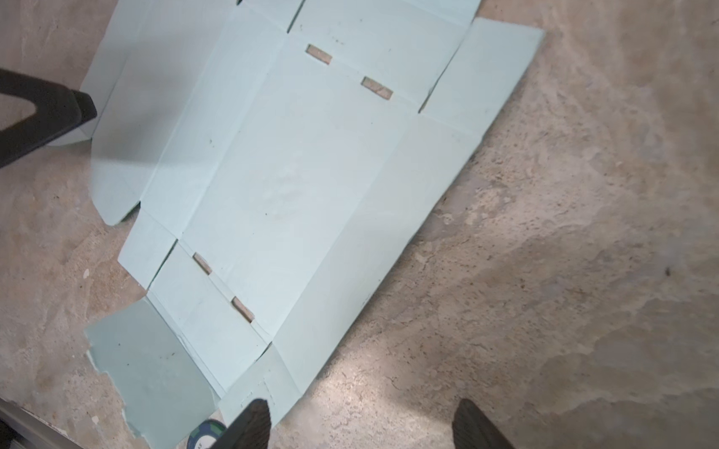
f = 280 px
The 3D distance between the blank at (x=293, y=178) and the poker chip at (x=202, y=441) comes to 0.167 m.
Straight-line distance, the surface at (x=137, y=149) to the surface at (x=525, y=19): 0.269 m.
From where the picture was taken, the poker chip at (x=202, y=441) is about 0.169 m away.
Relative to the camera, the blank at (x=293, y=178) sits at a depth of 0.174 m.
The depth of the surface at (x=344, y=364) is 0.147 m.
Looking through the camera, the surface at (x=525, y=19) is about 0.141 m away.
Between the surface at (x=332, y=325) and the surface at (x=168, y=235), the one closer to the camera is the surface at (x=332, y=325).
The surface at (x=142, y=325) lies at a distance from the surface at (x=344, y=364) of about 0.145 m.
